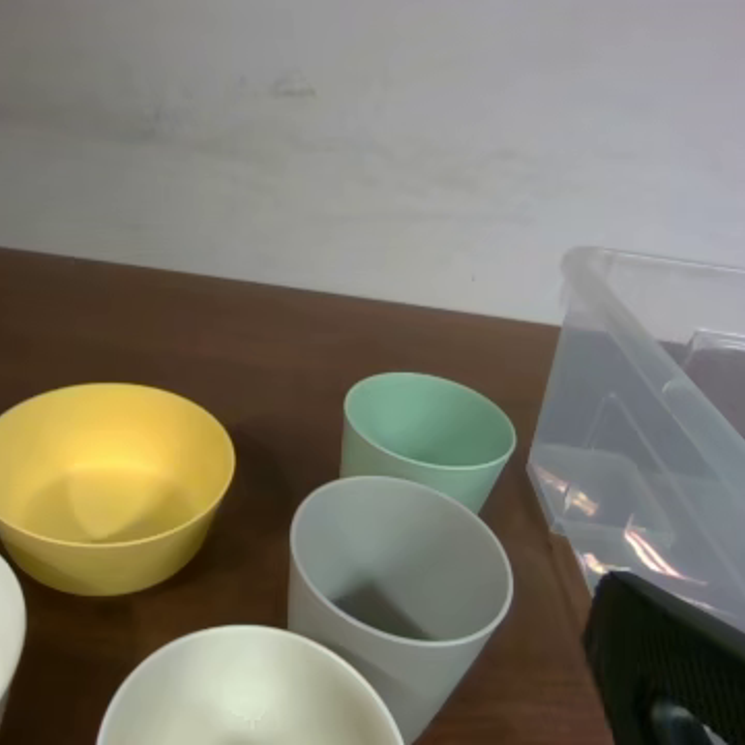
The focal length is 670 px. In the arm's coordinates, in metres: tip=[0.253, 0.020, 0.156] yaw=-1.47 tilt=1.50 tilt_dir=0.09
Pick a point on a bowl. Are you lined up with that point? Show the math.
Bowl: pixel (104, 462)
Spot straight below the gripper: below the image
Error right in the image ≈ -0.073 m
Error up in the image ≈ 0.230 m
Image right, in the arm's axes = (cos(yaw), sin(yaw)) = (cos(-1.47), sin(-1.47)) = (0.101, -0.995)
Image up, in the arm's axes = (-sin(yaw), cos(yaw)) = (0.995, 0.101)
Move = error right * image right + error up * image up = -0.073 * (0.101, -0.995) + 0.230 * (0.995, 0.101) = (0.221, 0.096) m
Goal = tip + move = (0.253, 0.020) + (0.221, 0.096) = (0.474, 0.116) m
Length of the move = sqrt(0.221^2 + 0.096^2) = 0.241 m
Lined up (within 0.02 m)? 0.241 >= 0.02, so no
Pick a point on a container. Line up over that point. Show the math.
Container: pixel (731, 466)
Spot straight below the gripper: below the image
Error right in the image ≈ 0.152 m
Error up in the image ≈ 0.103 m
Image right, in the arm's axes = (cos(yaw), sin(yaw)) = (cos(-1.47), sin(-1.47)) = (0.101, -0.995)
Image up, in the arm's axes = (-sin(yaw), cos(yaw)) = (0.995, 0.101)
Move = error right * image right + error up * image up = 0.152 * (0.101, -0.995) + 0.103 * (0.995, 0.101) = (0.118, -0.141) m
Goal = tip + move = (0.253, 0.020) + (0.118, -0.141) = (0.371, -0.121) m
Length of the move = sqrt(0.118^2 + (-0.141)^2) = 0.184 m
Lined up already (within 0.02 m)? 0.184 >= 0.02, so no
